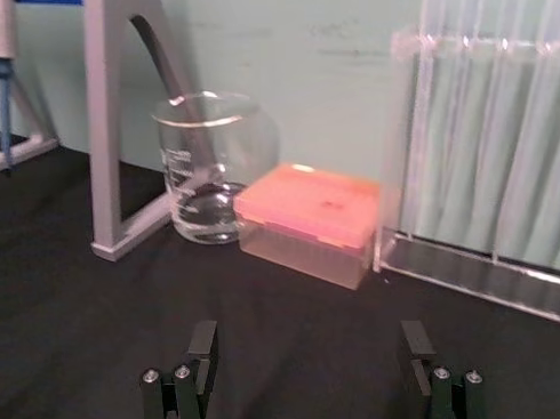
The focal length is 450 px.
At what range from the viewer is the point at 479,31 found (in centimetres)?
30.9

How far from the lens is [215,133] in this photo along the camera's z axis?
1.166ft

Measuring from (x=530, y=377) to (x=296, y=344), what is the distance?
0.482 ft

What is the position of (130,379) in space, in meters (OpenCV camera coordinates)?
(-0.094, 0.108, 0.289)

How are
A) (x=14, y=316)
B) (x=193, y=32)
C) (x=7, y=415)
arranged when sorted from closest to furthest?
1. (x=7, y=415)
2. (x=14, y=316)
3. (x=193, y=32)

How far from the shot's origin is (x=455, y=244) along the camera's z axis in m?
0.394

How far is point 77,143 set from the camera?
0.616 meters

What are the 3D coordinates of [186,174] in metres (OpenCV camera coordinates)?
(-0.078, -0.030, 0.376)

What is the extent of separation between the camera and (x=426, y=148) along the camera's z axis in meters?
0.365

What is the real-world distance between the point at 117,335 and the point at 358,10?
0.997ft

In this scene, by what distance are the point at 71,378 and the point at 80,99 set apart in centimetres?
39.5

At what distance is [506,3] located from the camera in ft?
0.954

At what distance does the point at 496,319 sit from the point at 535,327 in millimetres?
25

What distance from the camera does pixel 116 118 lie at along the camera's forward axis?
14.41 inches

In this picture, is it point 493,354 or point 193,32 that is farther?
point 193,32

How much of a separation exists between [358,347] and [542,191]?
18.4 cm

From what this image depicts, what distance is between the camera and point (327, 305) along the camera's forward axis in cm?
34.0

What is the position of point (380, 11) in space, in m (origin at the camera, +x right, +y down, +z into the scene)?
(0.077, -0.153, 0.339)

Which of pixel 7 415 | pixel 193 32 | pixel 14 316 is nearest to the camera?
pixel 7 415

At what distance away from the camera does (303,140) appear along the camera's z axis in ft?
1.414

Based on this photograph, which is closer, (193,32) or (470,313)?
(470,313)

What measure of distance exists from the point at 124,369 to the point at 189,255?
0.410 feet

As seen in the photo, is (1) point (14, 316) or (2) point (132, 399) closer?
(2) point (132, 399)
